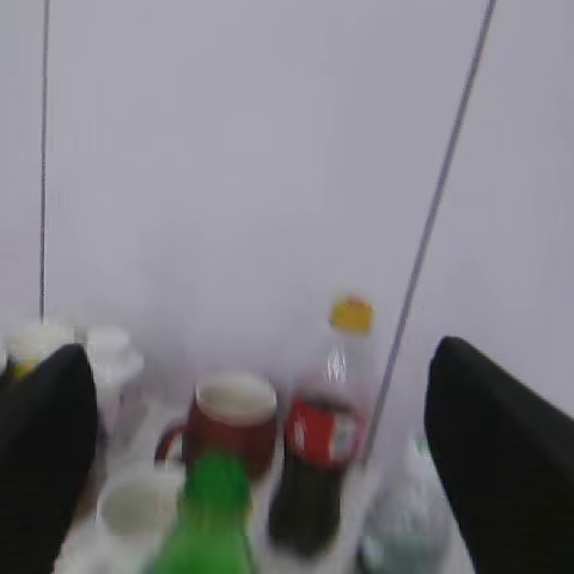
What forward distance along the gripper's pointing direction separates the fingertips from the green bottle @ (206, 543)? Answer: around 14.5 cm
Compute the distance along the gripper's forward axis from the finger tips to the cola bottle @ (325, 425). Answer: around 22.9 cm
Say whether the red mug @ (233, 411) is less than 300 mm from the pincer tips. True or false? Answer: false
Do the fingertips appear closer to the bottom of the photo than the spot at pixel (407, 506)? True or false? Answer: false
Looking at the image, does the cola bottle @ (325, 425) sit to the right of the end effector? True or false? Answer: true
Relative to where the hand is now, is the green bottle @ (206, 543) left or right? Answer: left
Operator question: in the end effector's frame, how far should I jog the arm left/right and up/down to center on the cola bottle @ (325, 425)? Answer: right by 4.6 cm and down by 20.0 cm
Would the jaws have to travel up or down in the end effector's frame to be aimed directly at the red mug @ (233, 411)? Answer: down
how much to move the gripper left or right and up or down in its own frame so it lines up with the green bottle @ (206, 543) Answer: left by 3.2 cm and down by 21.3 cm
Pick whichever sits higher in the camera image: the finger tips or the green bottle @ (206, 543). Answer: the finger tips
